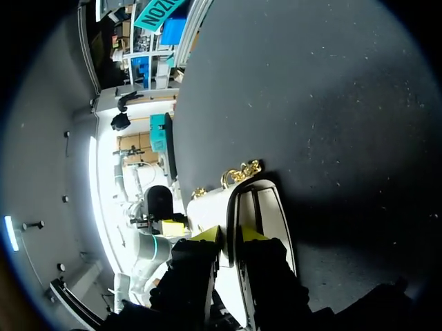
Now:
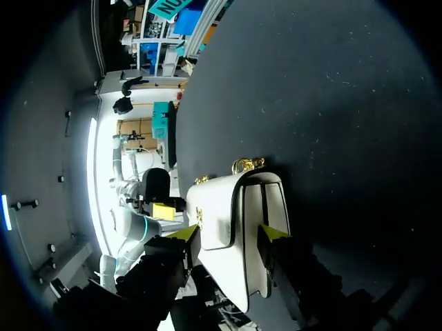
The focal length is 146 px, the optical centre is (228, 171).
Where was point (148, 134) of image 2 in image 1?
[148, 147]
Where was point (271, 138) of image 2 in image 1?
[265, 137]
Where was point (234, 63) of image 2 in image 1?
[219, 64]
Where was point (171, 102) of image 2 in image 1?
[167, 114]
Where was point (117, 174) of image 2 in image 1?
[120, 190]
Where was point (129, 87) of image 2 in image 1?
[125, 103]
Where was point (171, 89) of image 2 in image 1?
[167, 101]
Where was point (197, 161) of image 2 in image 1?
[196, 171]
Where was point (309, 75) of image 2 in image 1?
[297, 60]
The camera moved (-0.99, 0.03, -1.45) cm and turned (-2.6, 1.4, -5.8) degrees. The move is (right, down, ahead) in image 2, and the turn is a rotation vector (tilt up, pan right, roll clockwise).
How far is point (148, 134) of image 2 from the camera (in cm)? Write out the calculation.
Same point in image 1: (148, 147)
Lens distortion: too large to triangulate
Estimated depth: about 276.7 cm
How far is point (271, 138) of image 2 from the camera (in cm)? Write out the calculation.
Same point in image 1: (265, 137)
Lens distortion: small
Without the rotation = (265, 137) rotated by (2.6, -1.4, 5.8) degrees = (265, 134)
Shift in x = 265 - 271 = -6 px, too small to triangulate
Estimated depth: about 13.8 cm
